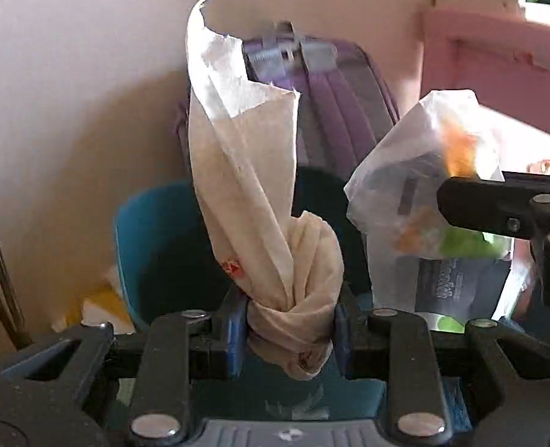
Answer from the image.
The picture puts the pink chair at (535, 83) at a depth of 59.1 centimetres.
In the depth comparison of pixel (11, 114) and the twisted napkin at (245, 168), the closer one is the twisted napkin at (245, 168).
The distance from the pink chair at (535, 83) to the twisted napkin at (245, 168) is 64.9 centimetres.
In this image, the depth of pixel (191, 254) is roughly 48.2 centimetres.
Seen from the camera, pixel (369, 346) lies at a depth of 9.7 centimetres.
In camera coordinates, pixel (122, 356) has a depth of 8.9 centimetres.
